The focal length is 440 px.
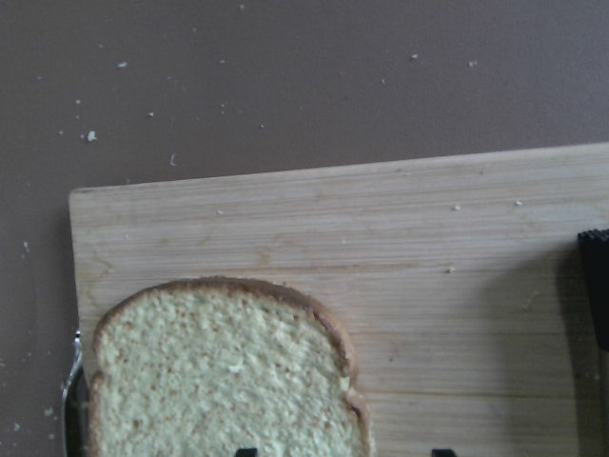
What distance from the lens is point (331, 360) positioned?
0.15m

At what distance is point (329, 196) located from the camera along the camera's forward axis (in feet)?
0.56

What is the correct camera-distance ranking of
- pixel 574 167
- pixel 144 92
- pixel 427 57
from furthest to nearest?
1. pixel 144 92
2. pixel 427 57
3. pixel 574 167

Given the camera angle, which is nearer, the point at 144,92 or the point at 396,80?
the point at 396,80

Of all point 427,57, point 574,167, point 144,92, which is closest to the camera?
point 574,167

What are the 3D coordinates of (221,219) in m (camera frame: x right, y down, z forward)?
(-0.035, -0.003, 0.180)

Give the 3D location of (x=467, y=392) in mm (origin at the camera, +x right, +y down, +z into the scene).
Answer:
(59, 61, 161)

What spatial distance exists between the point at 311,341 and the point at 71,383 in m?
0.13

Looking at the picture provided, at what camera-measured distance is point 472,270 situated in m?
0.16

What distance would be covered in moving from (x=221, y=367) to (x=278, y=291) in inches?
1.40

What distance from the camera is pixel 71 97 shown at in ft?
0.70

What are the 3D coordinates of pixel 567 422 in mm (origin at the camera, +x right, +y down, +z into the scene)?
(92, 69, 154)

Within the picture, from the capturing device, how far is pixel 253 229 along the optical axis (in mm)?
177

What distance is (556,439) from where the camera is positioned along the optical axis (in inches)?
6.12

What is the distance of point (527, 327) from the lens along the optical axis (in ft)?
0.51

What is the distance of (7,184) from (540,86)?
0.823 feet

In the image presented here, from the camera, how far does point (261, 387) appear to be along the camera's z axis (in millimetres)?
159

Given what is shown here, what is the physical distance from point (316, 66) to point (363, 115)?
3.0 centimetres

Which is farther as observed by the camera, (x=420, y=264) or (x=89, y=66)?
(x=89, y=66)

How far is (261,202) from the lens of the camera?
176mm

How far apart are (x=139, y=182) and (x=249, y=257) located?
0.07 m

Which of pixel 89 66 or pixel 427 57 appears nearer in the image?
pixel 427 57

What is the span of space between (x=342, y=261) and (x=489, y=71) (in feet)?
0.31
